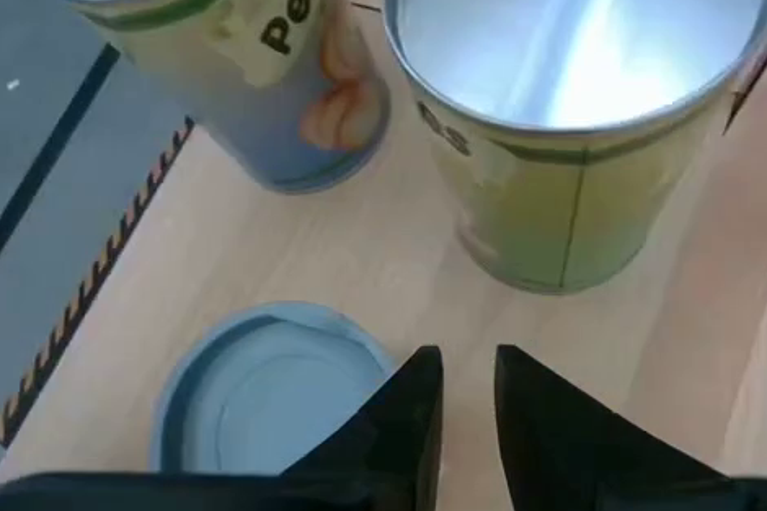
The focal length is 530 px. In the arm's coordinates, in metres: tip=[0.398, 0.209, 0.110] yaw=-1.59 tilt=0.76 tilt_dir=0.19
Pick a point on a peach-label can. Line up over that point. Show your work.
Peach-label can: at (216, 39)
Going straight down, the gripper lands at: (487, 408)
Offset right in the image: about -0.054 m
Offset up in the image: about 0.077 m
Image right, in the arm's axes = (cos(yaw), sin(yaw)) = (cos(-1.59), sin(-1.59)) = (-0.019, -1.000)
Image up, in the arm's axes = (-sin(yaw), cos(yaw)) = (1.000, -0.019)
Move = offset right * image right + offset up * image up = -0.054 * (-0.019, -1.000) + 0.077 * (1.000, -0.019) = (0.078, 0.053) m
New position = tip + move = (0.398, 0.209) + (0.078, 0.053) = (0.476, 0.262) m
Distance to move = sqrt(0.078^2 + 0.053^2) = 0.094 m
Lined up to begin with (within 0.02 m)? 0.094 >= 0.02, so no
